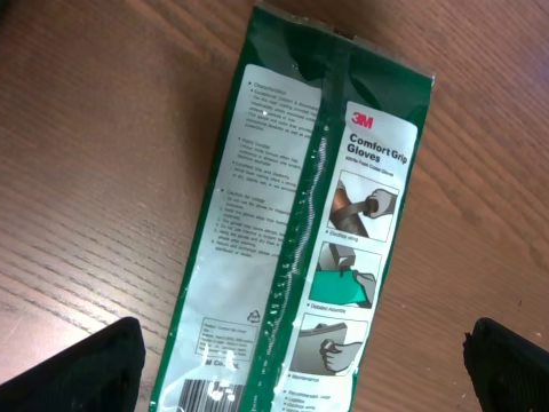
Where does the green glove pack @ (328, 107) sit laterally compared with the fingertips?

Right 16 millimeters.

How far ahead of your fingertips is the green glove pack, counting only the way the gripper faces?
(A) 175 millimeters
(B) 102 millimeters

(A) 175 millimeters

